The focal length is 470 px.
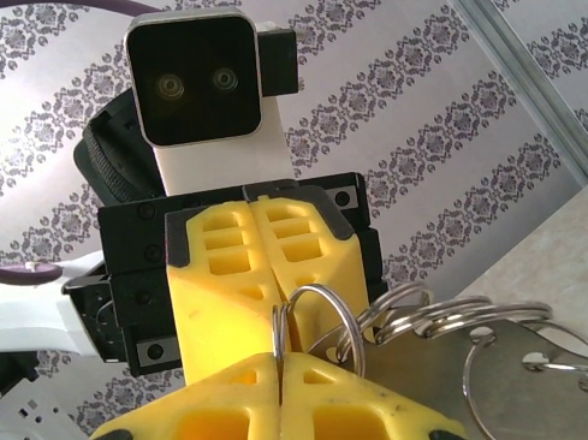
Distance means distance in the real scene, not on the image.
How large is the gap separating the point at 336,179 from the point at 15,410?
1.294 feet

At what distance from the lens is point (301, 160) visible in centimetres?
76.7

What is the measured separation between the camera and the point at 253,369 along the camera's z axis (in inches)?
3.30

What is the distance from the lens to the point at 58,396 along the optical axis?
2.486 ft

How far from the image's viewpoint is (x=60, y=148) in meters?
0.72

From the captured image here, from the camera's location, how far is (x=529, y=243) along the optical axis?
74.3 centimetres

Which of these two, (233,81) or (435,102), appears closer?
(233,81)

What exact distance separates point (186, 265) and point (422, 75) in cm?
74.1

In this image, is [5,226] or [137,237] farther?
[5,226]

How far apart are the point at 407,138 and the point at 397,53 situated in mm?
140

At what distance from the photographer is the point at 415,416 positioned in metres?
0.07

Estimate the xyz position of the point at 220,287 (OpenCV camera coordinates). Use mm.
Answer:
(-17, 16, 110)

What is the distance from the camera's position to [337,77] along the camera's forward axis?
2.493ft

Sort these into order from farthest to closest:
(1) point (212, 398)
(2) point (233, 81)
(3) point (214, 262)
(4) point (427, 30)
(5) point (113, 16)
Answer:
(4) point (427, 30) > (5) point (113, 16) > (2) point (233, 81) > (3) point (214, 262) > (1) point (212, 398)

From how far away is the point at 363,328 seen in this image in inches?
4.76

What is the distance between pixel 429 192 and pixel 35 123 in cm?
64.0

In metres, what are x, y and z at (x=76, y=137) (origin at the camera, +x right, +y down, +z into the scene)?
(-0.338, -0.128, 0.717)

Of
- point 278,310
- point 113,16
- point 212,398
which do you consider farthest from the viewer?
point 113,16

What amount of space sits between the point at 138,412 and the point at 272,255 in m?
0.06

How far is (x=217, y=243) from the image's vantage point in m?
0.13

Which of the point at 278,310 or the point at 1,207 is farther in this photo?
the point at 1,207

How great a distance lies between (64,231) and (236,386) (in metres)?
0.74

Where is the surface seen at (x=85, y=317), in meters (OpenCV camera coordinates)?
(-0.128, 0.060, 0.289)
